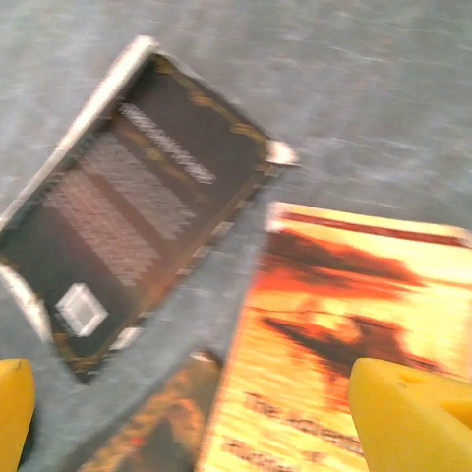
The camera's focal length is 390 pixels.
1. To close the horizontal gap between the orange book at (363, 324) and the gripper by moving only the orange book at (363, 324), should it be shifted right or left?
Left
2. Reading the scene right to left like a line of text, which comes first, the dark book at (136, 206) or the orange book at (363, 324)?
The orange book
